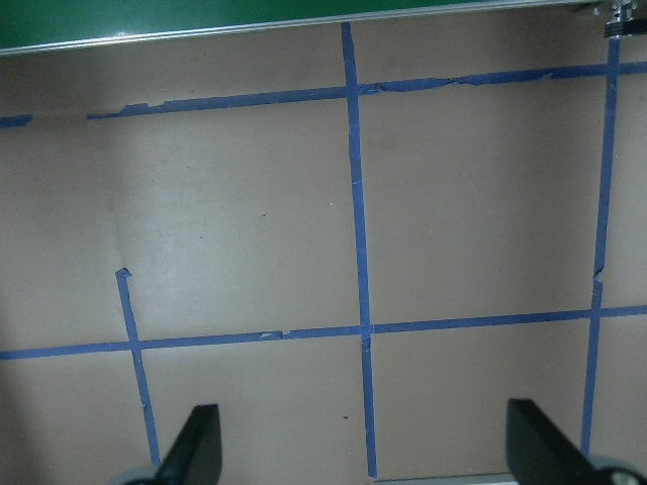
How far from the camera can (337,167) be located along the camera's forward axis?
0.45m

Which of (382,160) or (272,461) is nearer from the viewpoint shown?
(382,160)

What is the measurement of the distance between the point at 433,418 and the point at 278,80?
39.5cm

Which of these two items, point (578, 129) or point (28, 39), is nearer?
point (28, 39)

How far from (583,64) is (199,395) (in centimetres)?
51.1

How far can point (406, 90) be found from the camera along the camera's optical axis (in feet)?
1.42

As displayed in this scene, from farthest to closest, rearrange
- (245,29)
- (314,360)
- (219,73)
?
(314,360), (219,73), (245,29)

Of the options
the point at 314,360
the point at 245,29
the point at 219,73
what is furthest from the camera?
the point at 314,360

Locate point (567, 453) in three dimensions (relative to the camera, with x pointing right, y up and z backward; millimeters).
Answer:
(58, -51, -113)

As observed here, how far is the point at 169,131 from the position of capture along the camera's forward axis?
0.44 m

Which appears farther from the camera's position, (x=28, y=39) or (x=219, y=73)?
(x=219, y=73)

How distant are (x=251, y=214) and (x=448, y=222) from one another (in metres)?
0.20

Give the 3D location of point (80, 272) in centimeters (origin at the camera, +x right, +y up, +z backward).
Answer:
(-25.5, -3.1, -48.1)

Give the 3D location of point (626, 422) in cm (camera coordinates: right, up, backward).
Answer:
(33.7, -20.5, -52.5)

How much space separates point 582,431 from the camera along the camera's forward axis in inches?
20.78

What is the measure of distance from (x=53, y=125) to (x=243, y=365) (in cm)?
30.4

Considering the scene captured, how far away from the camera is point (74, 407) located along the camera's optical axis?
524 millimetres

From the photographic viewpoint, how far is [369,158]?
449mm

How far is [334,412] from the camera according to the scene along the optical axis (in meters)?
0.52

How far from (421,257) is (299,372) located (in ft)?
0.60

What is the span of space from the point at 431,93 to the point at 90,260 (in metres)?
0.38

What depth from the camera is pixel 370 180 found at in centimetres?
45.5

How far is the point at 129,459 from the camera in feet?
1.77
